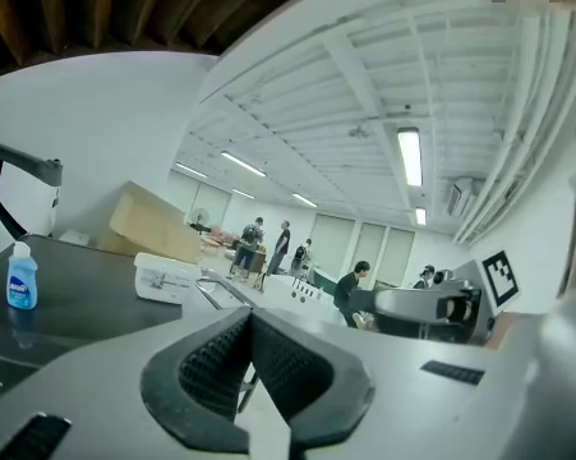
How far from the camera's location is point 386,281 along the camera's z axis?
208.80 inches

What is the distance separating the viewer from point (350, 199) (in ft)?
16.670

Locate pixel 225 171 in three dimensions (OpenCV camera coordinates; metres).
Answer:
(-1.624, -1.551, 4.757)

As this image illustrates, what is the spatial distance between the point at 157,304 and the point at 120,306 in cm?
9.1

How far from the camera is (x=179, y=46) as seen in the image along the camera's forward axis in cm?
98.9

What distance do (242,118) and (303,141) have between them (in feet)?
3.390

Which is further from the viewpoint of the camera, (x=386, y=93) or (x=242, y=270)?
(x=242, y=270)

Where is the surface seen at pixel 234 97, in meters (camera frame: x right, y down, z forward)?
(-0.643, -1.753, 2.141)

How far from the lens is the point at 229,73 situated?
1.392 metres

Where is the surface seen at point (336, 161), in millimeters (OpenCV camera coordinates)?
(874, -1178, 3292)

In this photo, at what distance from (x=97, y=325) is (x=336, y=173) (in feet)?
13.134

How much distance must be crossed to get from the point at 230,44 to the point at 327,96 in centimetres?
109.9

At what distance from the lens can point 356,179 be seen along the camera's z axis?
3766 mm

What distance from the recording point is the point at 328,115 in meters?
2.129

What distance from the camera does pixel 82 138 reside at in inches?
29.95

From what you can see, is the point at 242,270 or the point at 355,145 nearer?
the point at 355,145

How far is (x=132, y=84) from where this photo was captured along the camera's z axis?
902mm

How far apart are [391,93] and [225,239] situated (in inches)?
190.64

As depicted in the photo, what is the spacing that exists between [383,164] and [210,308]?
3167 millimetres

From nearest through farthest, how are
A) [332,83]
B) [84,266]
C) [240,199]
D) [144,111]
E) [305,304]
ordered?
[84,266] < [144,111] < [332,83] < [305,304] < [240,199]

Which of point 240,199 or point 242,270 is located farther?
point 240,199

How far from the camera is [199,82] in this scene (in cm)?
134.8

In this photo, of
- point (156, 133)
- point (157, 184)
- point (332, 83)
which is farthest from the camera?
point (332, 83)
